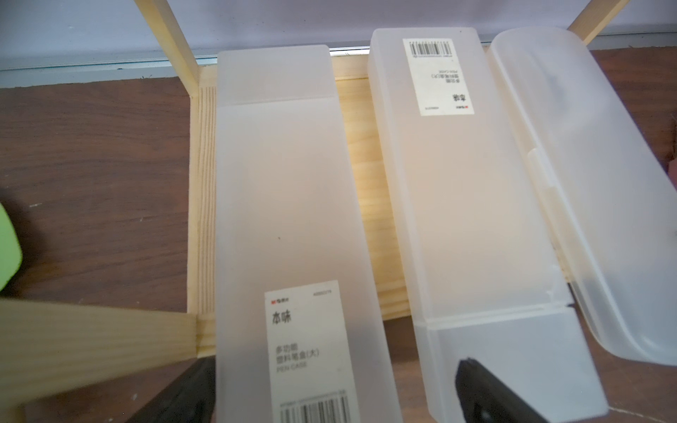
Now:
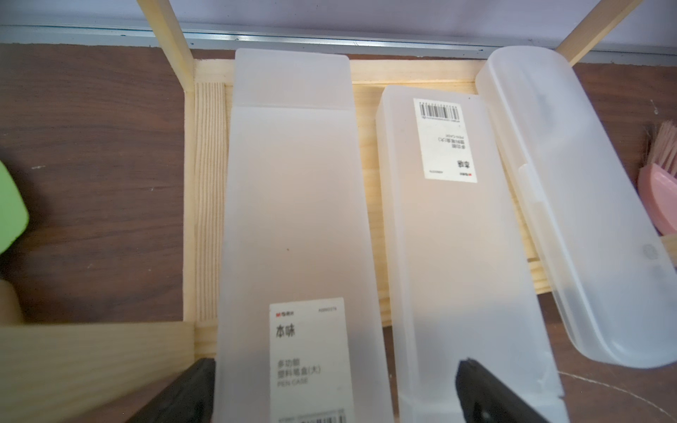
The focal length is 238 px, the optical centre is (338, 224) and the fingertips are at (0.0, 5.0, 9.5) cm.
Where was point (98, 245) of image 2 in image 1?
[89, 280]
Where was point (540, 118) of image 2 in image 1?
[551, 101]
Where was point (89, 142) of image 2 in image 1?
[82, 177]
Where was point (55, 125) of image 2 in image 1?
[52, 162]
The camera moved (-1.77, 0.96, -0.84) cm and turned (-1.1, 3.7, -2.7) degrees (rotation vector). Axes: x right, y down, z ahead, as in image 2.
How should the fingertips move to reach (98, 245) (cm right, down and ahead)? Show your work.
In image 1: (89, 280)
Lens distortion: small
Corrected for the turn = (89, 280) rotated by (1.1, -3.7, 2.7) degrees = (53, 266)
Parallax in x = 53 − 98 = -45 px
Pixels from centre = 53 − 338 = -285 px
Depth = (focal length × move right − pixels from centre × move ahead) ÷ parallax = (238 × (-1.77) − (-285) × (-0.84)) ÷ (-45) = (-421.26 − 239.4) ÷ (-45) = -660.66 ÷ (-45) = 14.7 cm
Right of the camera = (x − centre x) × depth ÷ focal length = (98 − 338) × 14.7 ÷ 238 = -14.8 cm
Down from the camera = (y − centre y) × depth ÷ focal length = (245 − 224) × 14.7 ÷ 238 = 1.3 cm
Offset = (right, down, depth) − fingertips = (-14.8, 1.3, 14.7) − (0.0, 5.0, 9.5) = (-14.8, -3.7, 5.2) cm
Is that point where the fingertips would close? no
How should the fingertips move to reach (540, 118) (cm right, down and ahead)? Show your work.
In image 1: (551, 101)
Lens distortion: small
Corrected for the turn = (551, 101) rotated by (1.1, -3.7, 2.7) degrees = (532, 111)
Parallax in x = 532 − 540 = -8 px, too small to triangulate
Estimated depth ≈ 17.1 cm
Right of the camera ≈ 14.5 cm
Down from the camera ≈ -7.2 cm
Offset = (right, down, depth) − fingertips = (14.5, -7.2, 17.1) − (0.0, 5.0, 9.5) = (14.5, -12.2, 7.6) cm
Is that point where the fingertips would close? no
